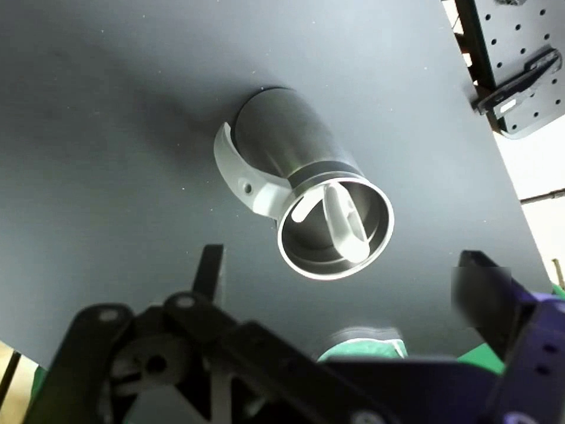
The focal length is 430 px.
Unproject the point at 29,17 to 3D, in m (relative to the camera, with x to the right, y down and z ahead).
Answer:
(-0.241, -0.185, 0.401)

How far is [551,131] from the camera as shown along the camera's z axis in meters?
1.527

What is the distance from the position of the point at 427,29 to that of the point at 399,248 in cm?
29.3

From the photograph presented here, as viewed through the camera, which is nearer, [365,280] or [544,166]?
[365,280]

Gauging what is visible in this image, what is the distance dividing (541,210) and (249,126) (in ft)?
5.365

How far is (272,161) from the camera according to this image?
0.344m

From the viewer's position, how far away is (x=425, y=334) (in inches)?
29.00

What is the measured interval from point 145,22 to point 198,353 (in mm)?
409

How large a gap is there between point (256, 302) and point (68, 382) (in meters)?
0.552

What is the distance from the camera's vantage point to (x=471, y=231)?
64.5 cm

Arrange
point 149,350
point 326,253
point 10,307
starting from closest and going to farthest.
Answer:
point 149,350
point 326,253
point 10,307

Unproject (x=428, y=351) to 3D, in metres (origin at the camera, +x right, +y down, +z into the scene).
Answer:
(0.252, 0.241, 0.759)

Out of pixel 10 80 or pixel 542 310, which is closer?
pixel 542 310

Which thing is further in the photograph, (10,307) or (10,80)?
(10,307)

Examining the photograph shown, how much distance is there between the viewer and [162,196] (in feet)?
1.694

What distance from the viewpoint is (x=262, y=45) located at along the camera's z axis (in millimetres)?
457

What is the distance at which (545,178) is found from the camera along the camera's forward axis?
1.626m

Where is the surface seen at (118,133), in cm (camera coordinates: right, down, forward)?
(-18.1, -8.6, 47.0)

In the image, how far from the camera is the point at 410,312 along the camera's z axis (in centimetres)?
70.2

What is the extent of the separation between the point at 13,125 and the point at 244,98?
247mm

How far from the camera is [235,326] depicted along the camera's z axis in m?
0.098

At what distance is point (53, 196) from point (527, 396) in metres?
0.516

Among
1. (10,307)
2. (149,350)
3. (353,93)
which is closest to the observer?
(149,350)
